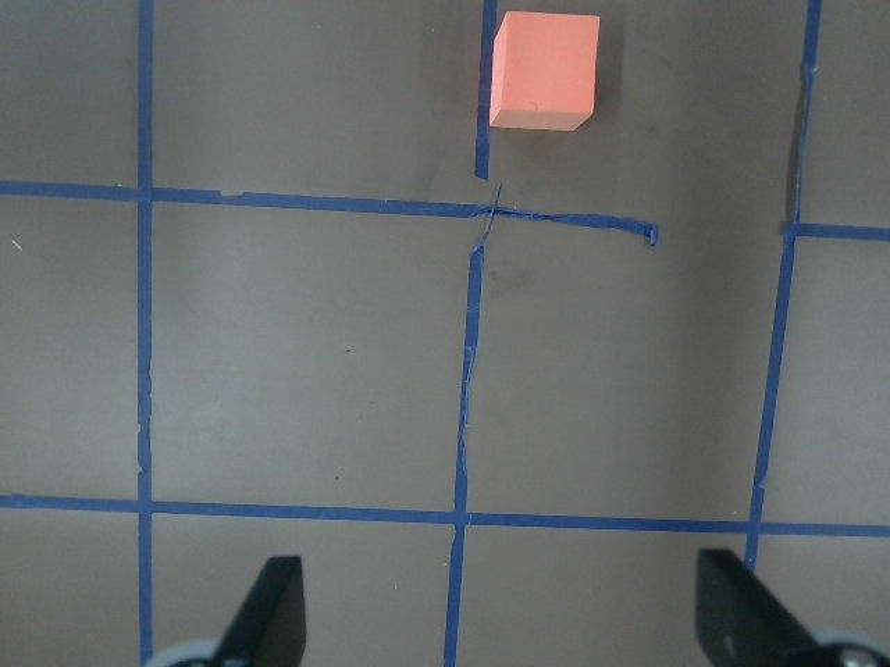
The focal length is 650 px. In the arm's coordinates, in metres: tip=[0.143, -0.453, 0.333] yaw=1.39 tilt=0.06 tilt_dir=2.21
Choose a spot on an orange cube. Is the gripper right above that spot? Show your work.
Orange cube: at (545, 52)
Spot straight below the gripper: (448, 386)
Offset right in the picture ≈ 0.063 m
Offset up in the picture ≈ 0.223 m
Picture right, in the arm's axes = (cos(yaw), sin(yaw)) = (cos(1.39), sin(1.39)) = (0.180, 0.984)
Picture up, in the arm's axes = (-sin(yaw), cos(yaw)) = (-0.984, 0.180)
Move = offset right × picture right + offset up × picture up = 0.063 × (0.180, 0.984) + 0.223 × (-0.984, 0.180) = (-0.208, 0.102) m
Target = tip + move = (0.143, -0.453) + (-0.208, 0.102) = (-0.065, -0.351) m
Distance to move = √((-0.208)² + 0.102²) = 0.232 m
Lined up (within 0.02 m)? 0.232 ≥ 0.02, so no
